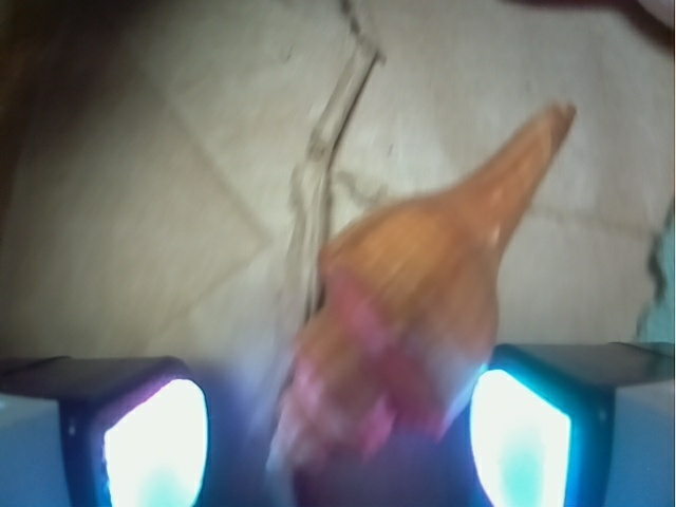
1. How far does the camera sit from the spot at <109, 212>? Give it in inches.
It's 3.4 inches away.
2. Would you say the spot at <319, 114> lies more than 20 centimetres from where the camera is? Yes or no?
no
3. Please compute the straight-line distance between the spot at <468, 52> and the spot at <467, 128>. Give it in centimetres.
My estimate is 1.8 centimetres.
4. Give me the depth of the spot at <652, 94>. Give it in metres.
Looks like 0.067 metres.
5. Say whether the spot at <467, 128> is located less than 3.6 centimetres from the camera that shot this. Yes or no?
no
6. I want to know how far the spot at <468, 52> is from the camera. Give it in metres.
The depth is 0.074 metres.
